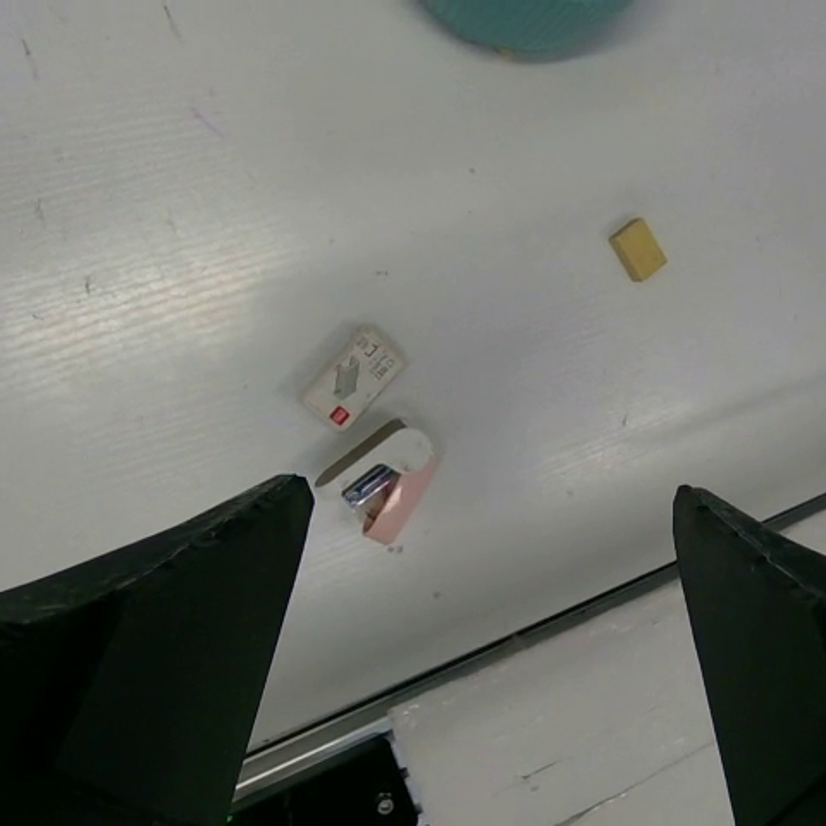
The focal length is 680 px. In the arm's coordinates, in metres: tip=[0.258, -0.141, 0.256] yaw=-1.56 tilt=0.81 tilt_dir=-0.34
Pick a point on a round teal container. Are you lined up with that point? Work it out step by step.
Round teal container: pixel (527, 26)
Where the gripper would land, going straight down: (360, 396)
Gap right in the image ~ 0.086 m
Gap up in the image ~ 0.191 m
Image right, in the arm's axes = (cos(yaw), sin(yaw)) = (cos(-1.56), sin(-1.56)) = (0.011, -1.000)
Image up, in the arm's axes = (-sin(yaw), cos(yaw)) = (1.000, 0.011)
Move = gap right * image right + gap up * image up = 0.086 * (0.011, -1.000) + 0.191 * (1.000, 0.011) = (0.192, -0.084) m
New position = tip + move = (0.258, -0.141) + (0.192, -0.084) = (0.450, -0.225) m
Distance to move = sqrt(0.192**2 + (-0.084)**2) = 0.210 m
Lined up (within 0.02 m)? 0.210 >= 0.02, so no
